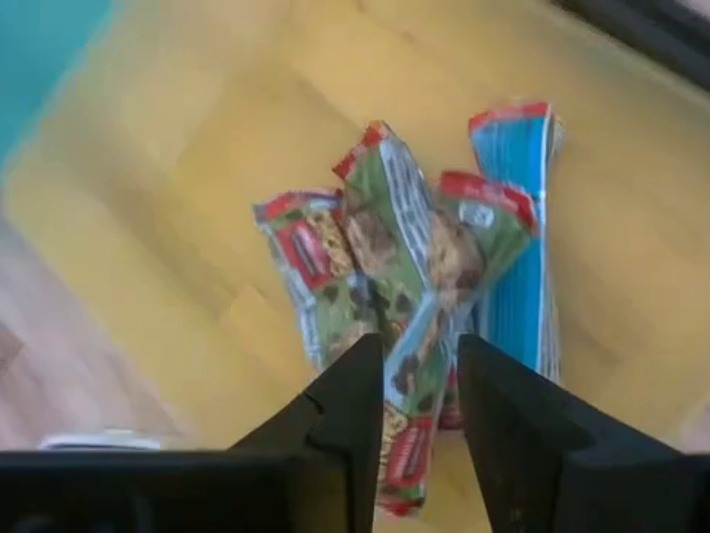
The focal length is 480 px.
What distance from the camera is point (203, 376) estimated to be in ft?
0.788

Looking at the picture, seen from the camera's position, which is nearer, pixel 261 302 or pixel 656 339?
pixel 656 339

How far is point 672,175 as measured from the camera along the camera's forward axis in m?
0.181

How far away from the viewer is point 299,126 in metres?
0.237

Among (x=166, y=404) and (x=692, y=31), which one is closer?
(x=692, y=31)

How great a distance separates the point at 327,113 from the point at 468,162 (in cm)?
7.3

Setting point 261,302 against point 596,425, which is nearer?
point 596,425

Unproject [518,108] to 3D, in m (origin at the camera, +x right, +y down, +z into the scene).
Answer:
(0.062, -0.060, 0.179)

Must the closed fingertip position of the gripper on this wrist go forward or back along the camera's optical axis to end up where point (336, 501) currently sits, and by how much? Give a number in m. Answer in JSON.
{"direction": "back", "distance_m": 0.058}

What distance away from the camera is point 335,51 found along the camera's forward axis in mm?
235

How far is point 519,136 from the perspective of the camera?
0.175 meters

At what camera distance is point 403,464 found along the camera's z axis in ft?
0.518

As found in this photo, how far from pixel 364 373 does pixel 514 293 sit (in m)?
0.099

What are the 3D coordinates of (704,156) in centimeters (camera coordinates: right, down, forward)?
(13.5, -4.3, 17.8)

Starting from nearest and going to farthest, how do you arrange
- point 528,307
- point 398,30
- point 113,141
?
point 528,307 → point 398,30 → point 113,141

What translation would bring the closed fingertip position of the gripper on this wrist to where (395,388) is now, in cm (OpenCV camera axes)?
(-0.1, 2.2, 5.4)

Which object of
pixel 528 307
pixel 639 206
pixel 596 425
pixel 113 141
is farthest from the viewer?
pixel 113 141

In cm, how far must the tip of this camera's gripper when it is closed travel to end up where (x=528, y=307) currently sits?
7.1

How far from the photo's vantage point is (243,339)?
0.769 ft

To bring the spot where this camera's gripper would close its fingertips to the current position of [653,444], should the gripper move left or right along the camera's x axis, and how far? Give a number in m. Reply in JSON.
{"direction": "right", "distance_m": 0.023}

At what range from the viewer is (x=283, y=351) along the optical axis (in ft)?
0.741

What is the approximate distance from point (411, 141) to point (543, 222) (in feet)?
0.255

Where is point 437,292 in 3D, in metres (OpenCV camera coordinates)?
(0.029, 0.009, 0.166)

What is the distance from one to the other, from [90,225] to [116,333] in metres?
0.063

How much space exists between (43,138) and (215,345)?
172 mm

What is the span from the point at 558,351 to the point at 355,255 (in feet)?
0.287

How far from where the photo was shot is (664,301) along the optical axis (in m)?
0.178
